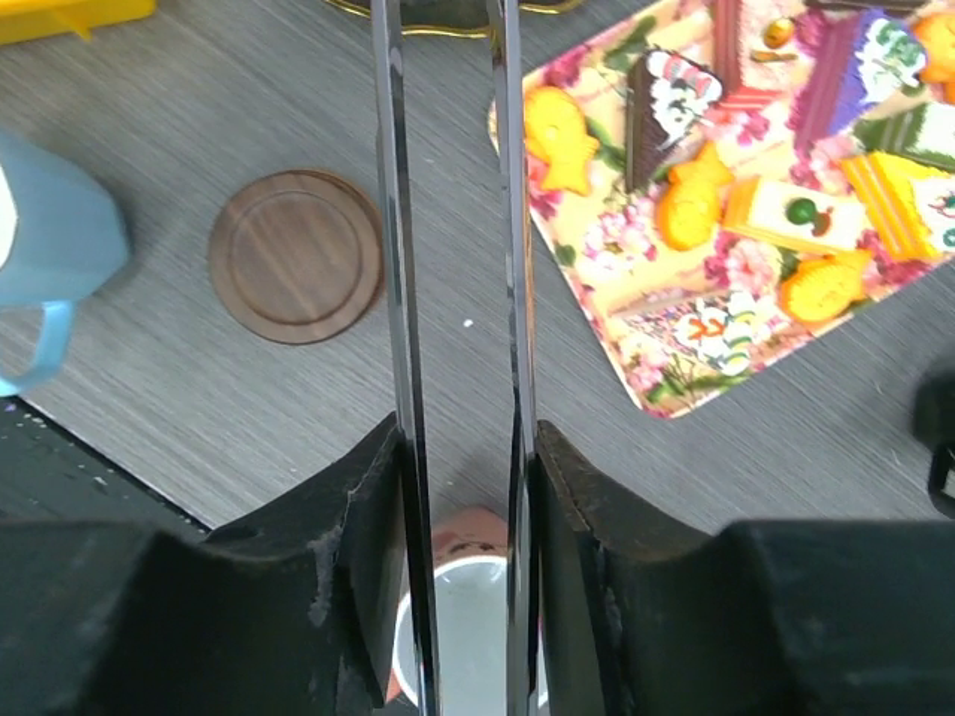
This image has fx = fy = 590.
Q1. lateral delta fingertips to the flowered tray near x=675, y=364
[m] Number only. Use signs: + is right.
A1. 0.12

Q2. How far away along the pointing direction is the flowered tray near x=675, y=364 from the gripper fingertips, in m? Number only.
A2. 0.14

